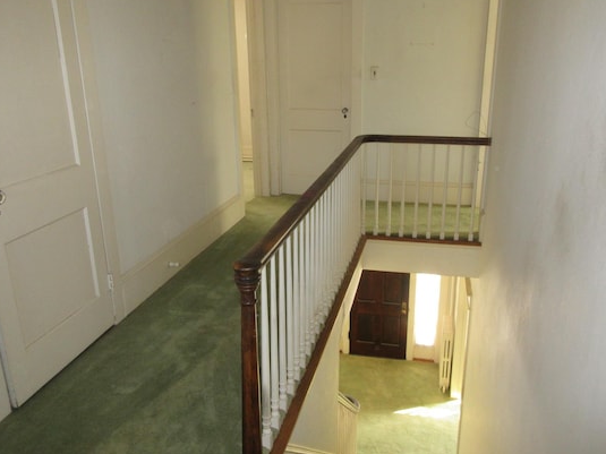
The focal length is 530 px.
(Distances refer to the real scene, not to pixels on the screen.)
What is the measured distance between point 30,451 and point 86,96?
165cm

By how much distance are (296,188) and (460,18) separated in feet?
7.74

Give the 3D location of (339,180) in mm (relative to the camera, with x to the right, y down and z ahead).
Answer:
(226, -289, 3284)

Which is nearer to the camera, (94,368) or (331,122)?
(94,368)

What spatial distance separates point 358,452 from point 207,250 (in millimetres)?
3469

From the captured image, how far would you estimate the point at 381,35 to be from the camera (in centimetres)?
513

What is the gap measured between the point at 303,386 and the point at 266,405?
0.45 m

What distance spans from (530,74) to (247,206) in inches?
125

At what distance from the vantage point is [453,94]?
16.9 ft

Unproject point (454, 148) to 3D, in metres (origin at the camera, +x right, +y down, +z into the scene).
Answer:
(1.52, -0.78, 5.24)

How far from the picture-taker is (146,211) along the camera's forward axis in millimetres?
3322

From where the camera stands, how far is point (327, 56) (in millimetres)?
5361

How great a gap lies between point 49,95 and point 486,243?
3.22m

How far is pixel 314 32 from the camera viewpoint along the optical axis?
5.32 m

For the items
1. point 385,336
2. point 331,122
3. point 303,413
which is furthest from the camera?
point 385,336

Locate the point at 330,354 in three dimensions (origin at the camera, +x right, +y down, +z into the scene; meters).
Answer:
(0.17, 0.79, 3.26)

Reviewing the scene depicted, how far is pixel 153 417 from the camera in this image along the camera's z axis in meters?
2.27

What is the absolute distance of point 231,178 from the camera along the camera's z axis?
15.5ft

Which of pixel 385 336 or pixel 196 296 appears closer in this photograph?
pixel 196 296

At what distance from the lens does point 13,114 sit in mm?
2242

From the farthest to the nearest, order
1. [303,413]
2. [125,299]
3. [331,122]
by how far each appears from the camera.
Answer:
[331,122] → [125,299] → [303,413]

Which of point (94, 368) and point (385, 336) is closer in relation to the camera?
point (94, 368)

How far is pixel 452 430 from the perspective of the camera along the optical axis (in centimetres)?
651
